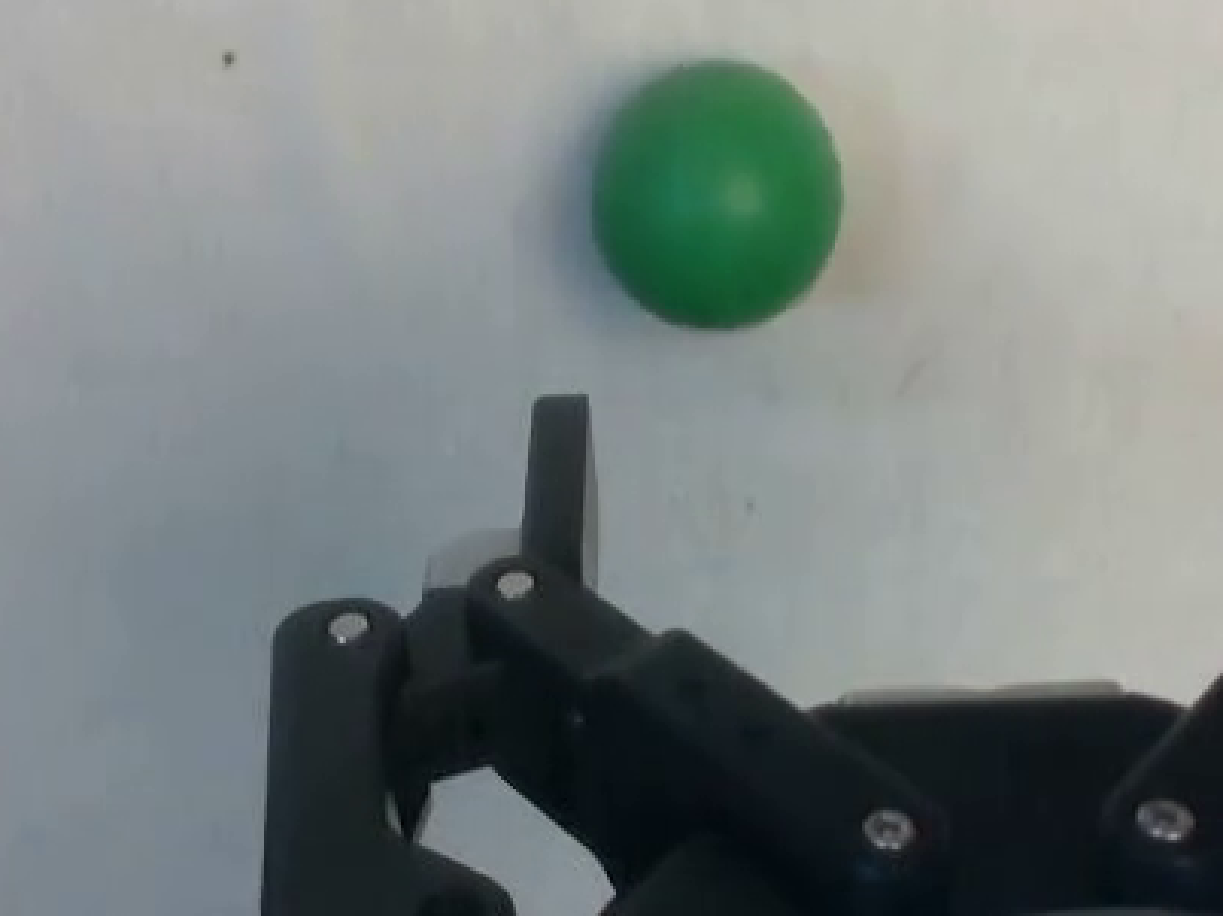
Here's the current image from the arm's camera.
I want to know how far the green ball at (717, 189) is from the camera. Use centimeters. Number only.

29.9

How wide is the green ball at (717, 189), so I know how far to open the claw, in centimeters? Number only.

4.2

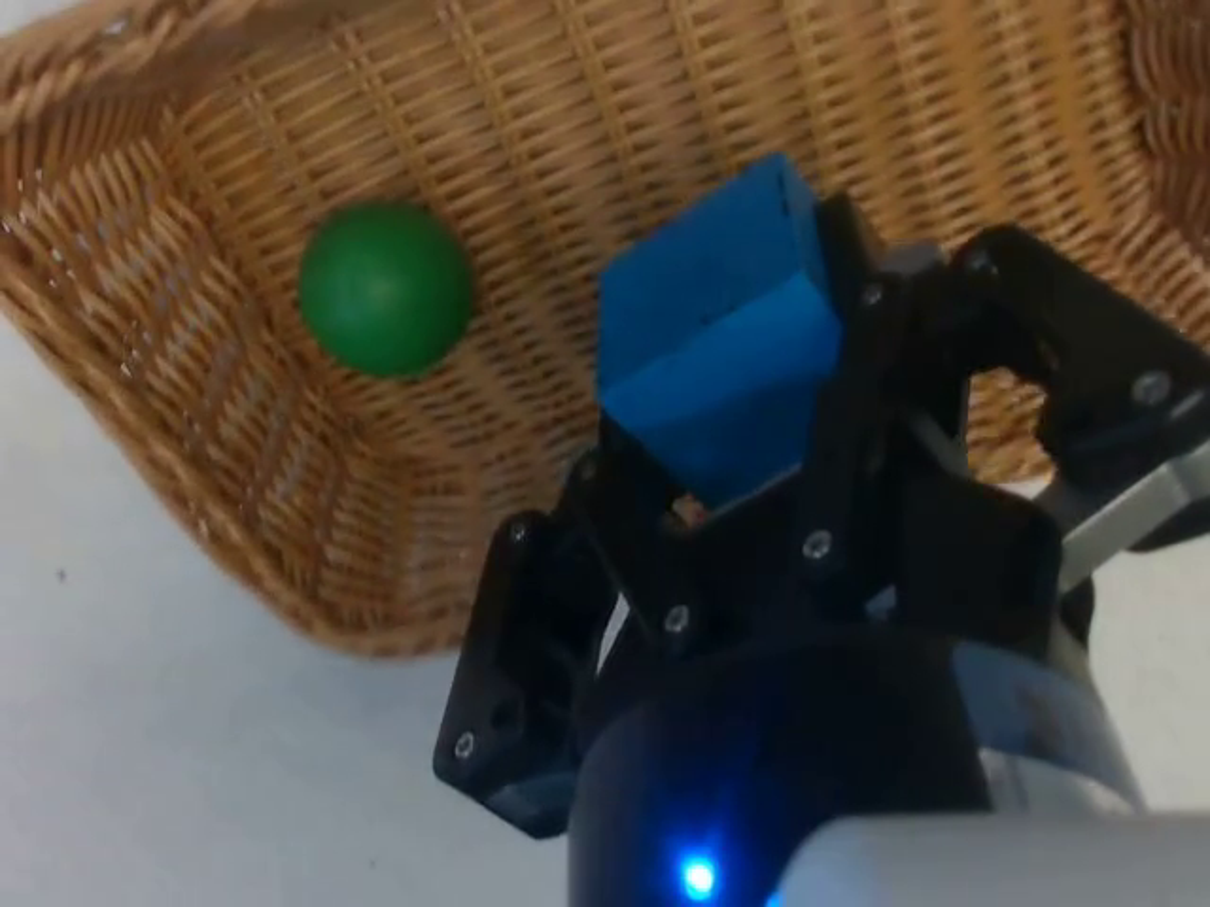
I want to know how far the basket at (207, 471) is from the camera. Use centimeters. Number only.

30.4

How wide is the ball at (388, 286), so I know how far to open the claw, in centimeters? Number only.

4.3

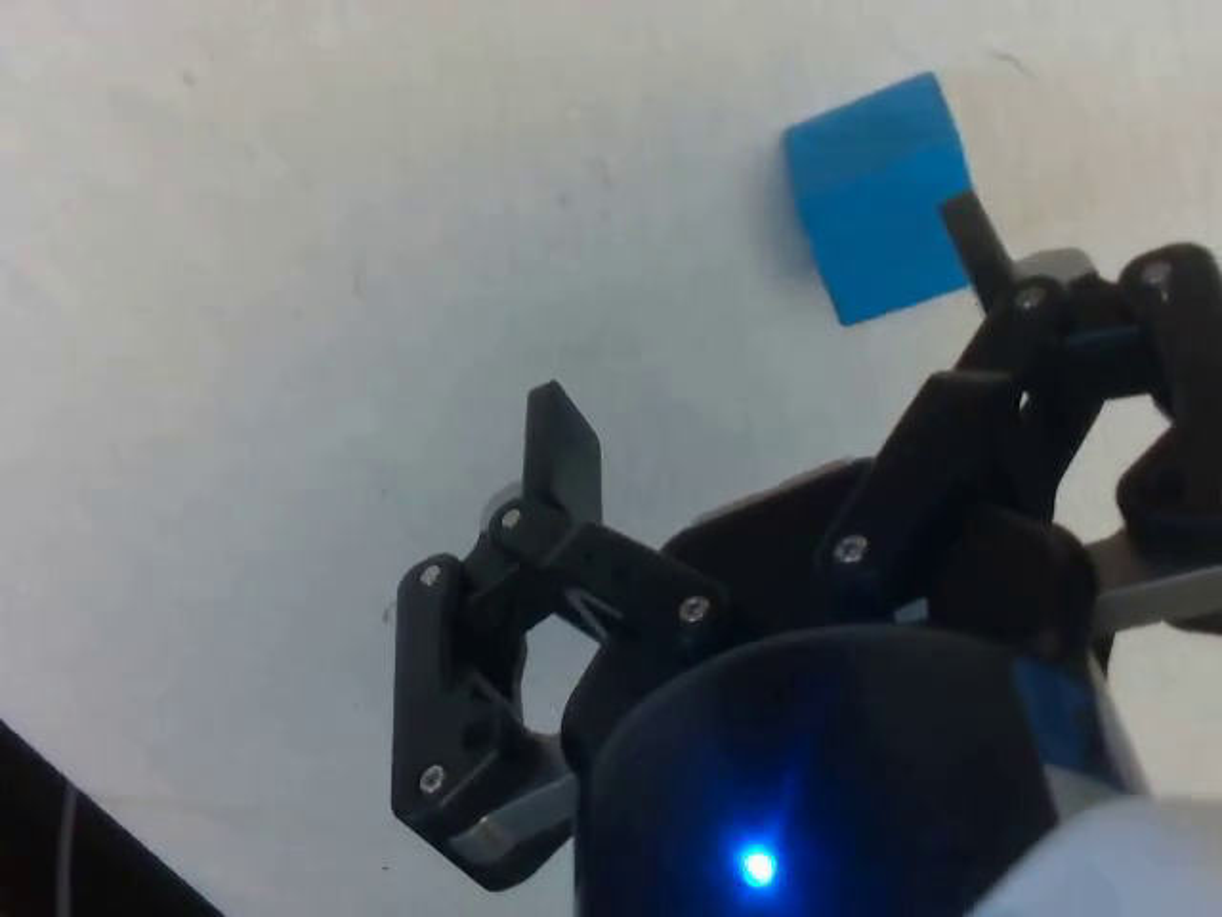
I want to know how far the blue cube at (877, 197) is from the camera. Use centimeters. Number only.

33.8

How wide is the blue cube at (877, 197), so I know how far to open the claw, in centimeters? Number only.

4.9

